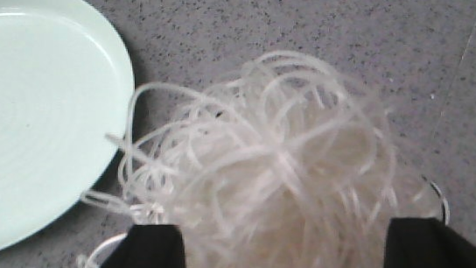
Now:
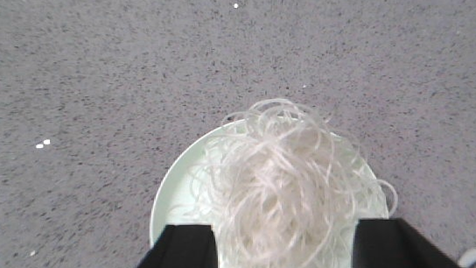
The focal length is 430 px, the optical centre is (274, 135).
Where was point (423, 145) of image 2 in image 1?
[190, 0]
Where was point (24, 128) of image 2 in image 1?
out of view
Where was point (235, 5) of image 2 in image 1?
out of view
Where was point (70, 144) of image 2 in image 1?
out of view
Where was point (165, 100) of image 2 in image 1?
out of view
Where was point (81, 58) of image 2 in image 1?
out of view
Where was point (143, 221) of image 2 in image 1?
out of view
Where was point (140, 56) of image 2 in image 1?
out of view
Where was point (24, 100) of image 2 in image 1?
out of view
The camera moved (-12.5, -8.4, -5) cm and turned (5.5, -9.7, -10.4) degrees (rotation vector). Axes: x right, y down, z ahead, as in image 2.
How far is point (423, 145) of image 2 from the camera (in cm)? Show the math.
Match in image 1: (190, 0)
Lens distortion: small
Corrected for the turn = (190, 0) rotated by (-5.5, 9.7, 10.4) degrees = (286, 40)
Parallax in x = 286 − 423 = -137 px
Pixels from centre = 286 − 274 = 12 px
Depth = (focal length × move right − pixels from centre × move ahead) / parallax = (430 × (-12.5) − 12 × (-5)) / (-137) = (-5375 − (-60)) / (-137) = -5315 / (-137) = 38.8 cm
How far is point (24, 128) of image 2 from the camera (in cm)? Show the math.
Match in image 1: out of view, so can't triangulate
Depth ≈ 39.3 cm
